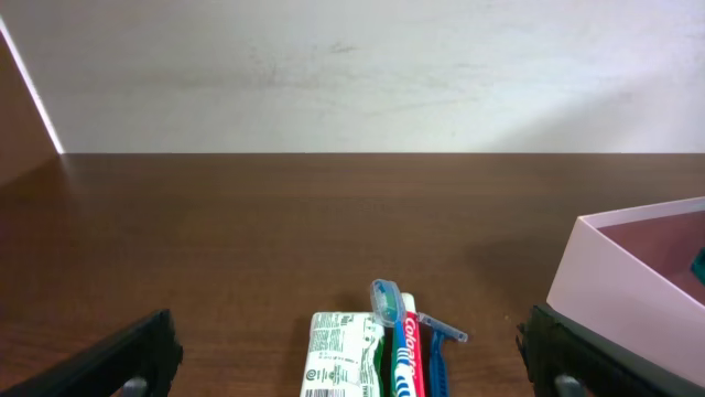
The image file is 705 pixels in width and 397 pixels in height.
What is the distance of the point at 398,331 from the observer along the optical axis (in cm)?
26.7

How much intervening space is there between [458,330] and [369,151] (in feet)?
1.28

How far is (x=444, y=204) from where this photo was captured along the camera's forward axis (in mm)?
480

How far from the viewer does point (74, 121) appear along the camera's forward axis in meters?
0.62

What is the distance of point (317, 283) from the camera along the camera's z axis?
0.35 m

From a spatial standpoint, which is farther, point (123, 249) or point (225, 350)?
point (123, 249)

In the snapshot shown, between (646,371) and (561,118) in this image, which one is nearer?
(646,371)

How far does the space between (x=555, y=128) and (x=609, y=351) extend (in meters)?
0.63

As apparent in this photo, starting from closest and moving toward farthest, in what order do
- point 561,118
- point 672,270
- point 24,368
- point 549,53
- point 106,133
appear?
point 24,368 < point 672,270 < point 549,53 < point 561,118 < point 106,133

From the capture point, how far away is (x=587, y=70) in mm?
552

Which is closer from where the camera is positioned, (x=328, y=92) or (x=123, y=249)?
(x=123, y=249)

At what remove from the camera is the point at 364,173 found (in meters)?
0.56

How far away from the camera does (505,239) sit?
16.13 inches

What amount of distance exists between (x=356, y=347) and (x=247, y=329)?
106 mm

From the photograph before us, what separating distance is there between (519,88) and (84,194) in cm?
68.2

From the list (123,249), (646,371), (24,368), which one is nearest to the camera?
(646,371)

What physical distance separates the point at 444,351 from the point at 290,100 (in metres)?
0.46

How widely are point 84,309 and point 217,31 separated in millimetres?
421

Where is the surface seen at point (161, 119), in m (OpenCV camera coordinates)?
(-0.334, -0.139, 0.617)

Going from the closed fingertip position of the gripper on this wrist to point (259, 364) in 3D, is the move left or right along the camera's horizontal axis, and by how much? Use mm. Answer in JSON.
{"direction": "left", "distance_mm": 72}

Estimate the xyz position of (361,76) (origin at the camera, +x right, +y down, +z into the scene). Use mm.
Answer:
(13, -196, 570)

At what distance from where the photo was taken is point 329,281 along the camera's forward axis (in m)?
0.35

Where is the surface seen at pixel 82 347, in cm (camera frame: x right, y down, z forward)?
(-22.2, 12.1, 28.9)

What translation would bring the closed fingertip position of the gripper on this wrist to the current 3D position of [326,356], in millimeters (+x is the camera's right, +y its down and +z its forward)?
(-18, 74, 150)

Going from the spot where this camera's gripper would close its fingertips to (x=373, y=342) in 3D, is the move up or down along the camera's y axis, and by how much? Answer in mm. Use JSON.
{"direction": "down", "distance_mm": 70}

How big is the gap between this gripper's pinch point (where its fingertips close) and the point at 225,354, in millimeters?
232

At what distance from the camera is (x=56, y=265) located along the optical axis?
1.248ft
